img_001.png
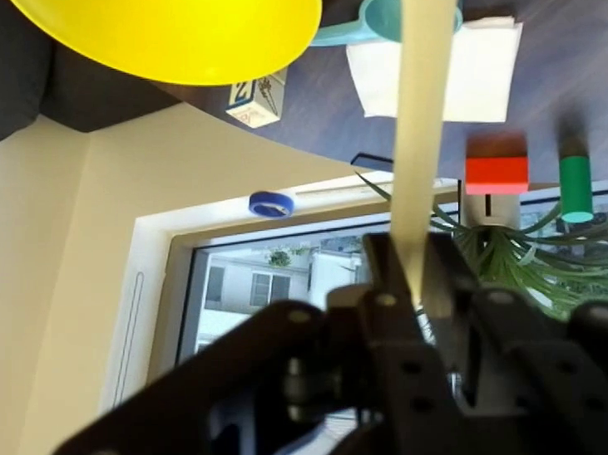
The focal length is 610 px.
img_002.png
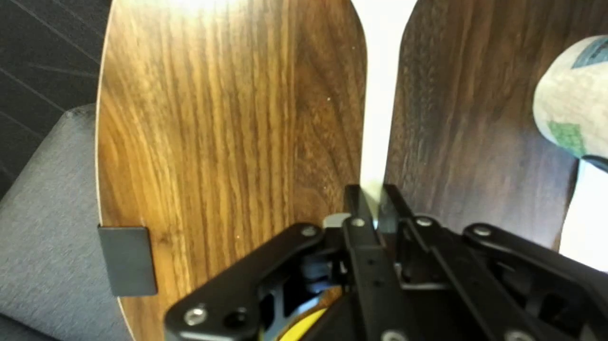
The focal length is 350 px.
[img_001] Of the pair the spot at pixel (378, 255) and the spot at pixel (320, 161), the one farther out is the spot at pixel (320, 161).
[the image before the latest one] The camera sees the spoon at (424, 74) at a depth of 15 centimetres.
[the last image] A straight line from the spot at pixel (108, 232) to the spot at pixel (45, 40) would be 124 centimetres long.
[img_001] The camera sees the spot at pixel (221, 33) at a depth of 41 centimetres.
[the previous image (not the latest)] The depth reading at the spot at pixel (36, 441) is 159 centimetres.
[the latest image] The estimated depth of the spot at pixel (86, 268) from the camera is 97 centimetres.
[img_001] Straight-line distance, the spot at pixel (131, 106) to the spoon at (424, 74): 165 centimetres.
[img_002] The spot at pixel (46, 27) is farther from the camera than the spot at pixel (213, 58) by 92 centimetres.
